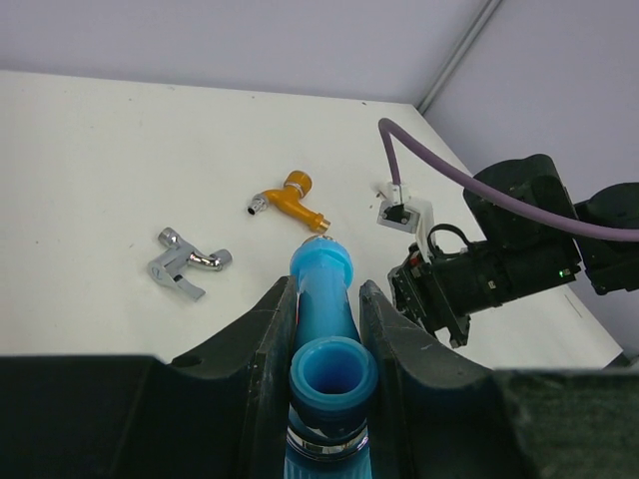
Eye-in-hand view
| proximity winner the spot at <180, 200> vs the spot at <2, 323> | the spot at <2, 323> |
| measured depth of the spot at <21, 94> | 51cm |
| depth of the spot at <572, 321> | 69cm |
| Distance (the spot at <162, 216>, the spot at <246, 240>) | 11cm |
